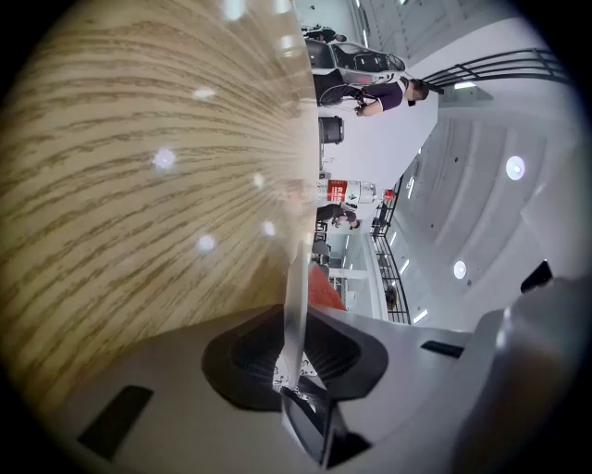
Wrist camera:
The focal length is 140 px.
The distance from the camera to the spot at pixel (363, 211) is 4.0 meters.
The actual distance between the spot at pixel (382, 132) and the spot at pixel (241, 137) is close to 3.8 meters.
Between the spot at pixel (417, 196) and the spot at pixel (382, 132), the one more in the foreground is the spot at pixel (382, 132).
